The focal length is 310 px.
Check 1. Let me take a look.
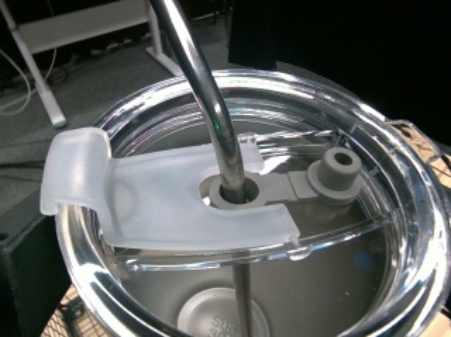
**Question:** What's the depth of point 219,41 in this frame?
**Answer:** Looking through the camera, point 219,41 is about 2.27 meters away.

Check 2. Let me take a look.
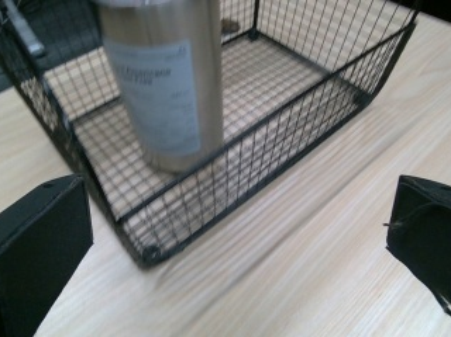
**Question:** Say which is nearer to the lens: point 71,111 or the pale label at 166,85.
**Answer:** Weighing point 71,111 against the pale label at 166,85 for camera distance, the nearer is the pale label at 166,85.

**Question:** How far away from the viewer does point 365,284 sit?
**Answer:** The depth of point 365,284 is 0.25 meters.

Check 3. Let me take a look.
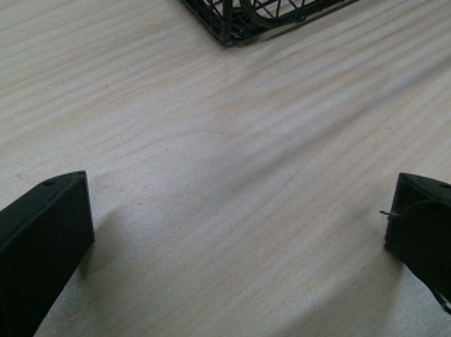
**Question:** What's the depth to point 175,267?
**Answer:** Along the camera's viewing axis, point 175,267 is 0.09 meters out.

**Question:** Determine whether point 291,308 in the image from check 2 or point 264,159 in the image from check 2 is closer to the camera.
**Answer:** Of point 291,308 in the image from check 2 and point 264,159 in the image from check 2, the lower depth value goes to point 291,308 in the image from check 2.

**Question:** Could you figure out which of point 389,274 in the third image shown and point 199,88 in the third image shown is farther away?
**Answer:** Comparing point 389,274 in the third image shown with point 199,88 in the third image shown, the object at greater depth is point 199,88 in the third image shown.

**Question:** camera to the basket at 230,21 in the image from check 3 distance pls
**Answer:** Relative to the camera, the basket at 230,21 in the image from check 3 sits at a depth of 0.13 meters.

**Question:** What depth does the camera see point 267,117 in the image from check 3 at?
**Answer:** Point 267,117 in the image from check 3 lies at roughly 0.12 meters from the camera.

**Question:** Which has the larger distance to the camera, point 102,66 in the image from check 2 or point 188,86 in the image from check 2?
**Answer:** Given point 102,66 in the image from check 2 and point 188,86 in the image from check 2, the farther one from the lens is point 102,66 in the image from check 2.

